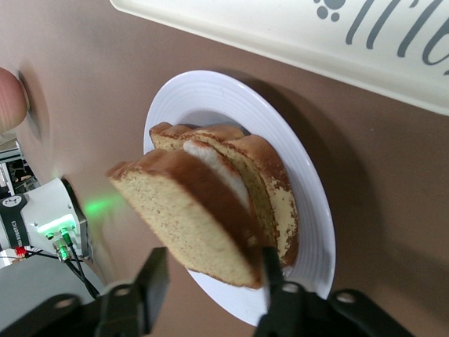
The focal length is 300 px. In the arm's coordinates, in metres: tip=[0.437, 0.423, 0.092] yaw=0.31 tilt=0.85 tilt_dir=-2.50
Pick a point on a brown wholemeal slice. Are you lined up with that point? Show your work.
Brown wholemeal slice: at (194, 213)
Going straight down, the gripper lands at: (246, 240)
Gap right in the picture ≈ -0.024 m
Gap up in the picture ≈ 0.016 m
Picture right, in the arm's axes = (cos(yaw), sin(yaw)) = (cos(0.31), sin(0.31)) = (0.952, 0.305)
Picture up, in the arm's axes = (-sin(yaw), cos(yaw)) = (-0.305, 0.952)
Move = gap right × picture right + gap up × picture up = -0.024 × (0.952, 0.305) + 0.016 × (-0.305, 0.952) = (-0.028, 0.008) m
Goal = tip + move = (0.437, 0.423) + (-0.028, 0.008) = (0.409, 0.431) m
Length of the move = √((-0.028)² + 0.008²) = 0.029 m
Lined up (within 0.02 m)? 0.029 ≥ 0.02, so no
